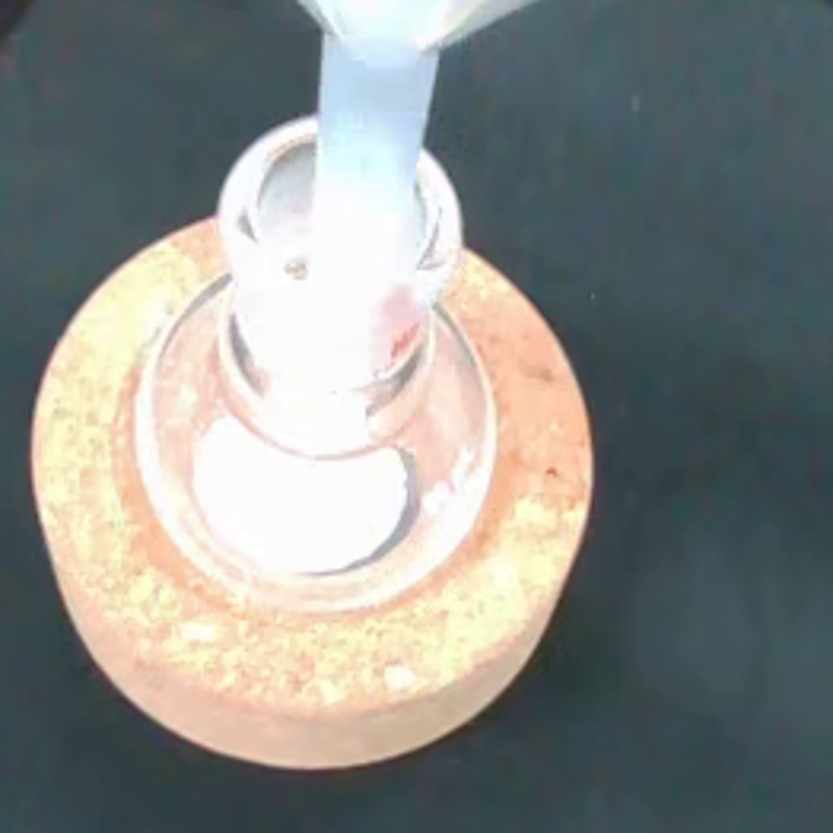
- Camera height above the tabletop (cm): 28
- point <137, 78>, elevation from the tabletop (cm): 0
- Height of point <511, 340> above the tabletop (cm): 3
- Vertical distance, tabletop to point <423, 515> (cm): 3
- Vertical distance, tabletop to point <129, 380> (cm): 3
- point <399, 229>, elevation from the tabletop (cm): 10
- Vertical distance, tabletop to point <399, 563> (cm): 3
